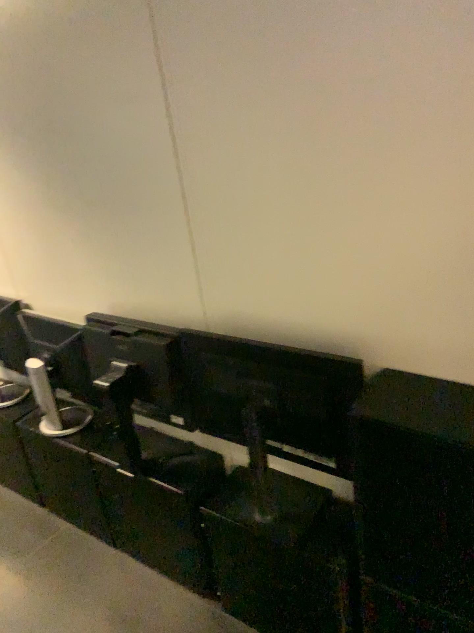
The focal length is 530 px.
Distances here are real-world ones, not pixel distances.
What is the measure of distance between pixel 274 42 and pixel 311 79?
12 centimetres

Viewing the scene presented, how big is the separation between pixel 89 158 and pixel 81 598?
1.51 m

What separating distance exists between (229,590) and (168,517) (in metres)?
0.32

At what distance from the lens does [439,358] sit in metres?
1.17

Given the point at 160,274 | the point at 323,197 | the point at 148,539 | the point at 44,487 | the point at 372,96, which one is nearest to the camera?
the point at 372,96

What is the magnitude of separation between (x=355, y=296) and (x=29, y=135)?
1206mm

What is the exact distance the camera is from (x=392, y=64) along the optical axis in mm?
994

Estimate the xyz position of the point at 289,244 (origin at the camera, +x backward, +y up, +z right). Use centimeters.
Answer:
(-129, 16, 13)

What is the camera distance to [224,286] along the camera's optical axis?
1.48 meters

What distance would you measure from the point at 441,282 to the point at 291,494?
0.79 m

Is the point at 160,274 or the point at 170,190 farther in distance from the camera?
the point at 160,274

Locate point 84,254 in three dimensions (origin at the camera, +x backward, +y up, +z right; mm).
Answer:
(-1813, 189, -524)

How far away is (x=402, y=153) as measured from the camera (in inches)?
41.1

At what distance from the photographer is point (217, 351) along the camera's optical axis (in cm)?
144

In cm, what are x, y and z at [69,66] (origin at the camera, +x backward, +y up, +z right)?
(-150, 69, -47)

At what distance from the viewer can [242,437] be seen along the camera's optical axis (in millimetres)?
1496

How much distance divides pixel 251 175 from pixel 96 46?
0.58 meters

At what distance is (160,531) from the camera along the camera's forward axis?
1.85 m

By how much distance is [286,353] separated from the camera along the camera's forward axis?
139cm

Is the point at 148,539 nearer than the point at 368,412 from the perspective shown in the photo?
No

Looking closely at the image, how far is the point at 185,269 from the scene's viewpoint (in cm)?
154

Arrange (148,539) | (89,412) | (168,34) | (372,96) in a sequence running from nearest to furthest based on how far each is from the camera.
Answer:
(372,96)
(168,34)
(148,539)
(89,412)

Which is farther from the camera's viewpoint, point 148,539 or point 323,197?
point 148,539
